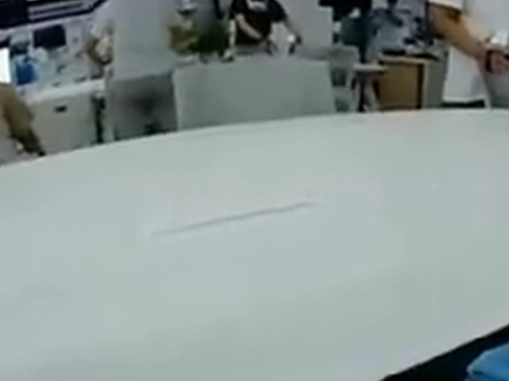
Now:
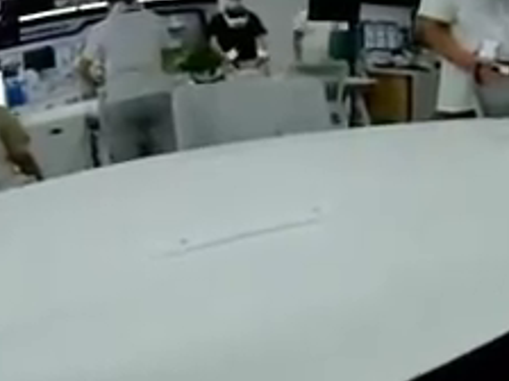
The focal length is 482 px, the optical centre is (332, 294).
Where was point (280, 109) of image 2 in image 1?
[284, 94]
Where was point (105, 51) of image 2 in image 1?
[113, 30]
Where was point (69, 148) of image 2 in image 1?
[73, 126]
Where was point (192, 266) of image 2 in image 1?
[176, 248]
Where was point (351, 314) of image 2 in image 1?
[334, 303]
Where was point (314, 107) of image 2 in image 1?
[319, 92]
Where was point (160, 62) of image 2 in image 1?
[168, 43]
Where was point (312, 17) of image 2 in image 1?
[323, 2]
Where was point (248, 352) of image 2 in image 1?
[223, 340]
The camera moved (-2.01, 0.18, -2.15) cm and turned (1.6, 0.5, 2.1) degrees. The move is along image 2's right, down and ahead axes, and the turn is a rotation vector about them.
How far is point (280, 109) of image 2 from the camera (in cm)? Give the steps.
In image 1: (284, 94)
Lens distortion: too large to triangulate
Depth by eye ~ 133.9 cm
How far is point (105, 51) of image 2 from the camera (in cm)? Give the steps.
In image 1: (113, 30)
Lens distortion: too large to triangulate
Depth by eye ~ 209.9 cm
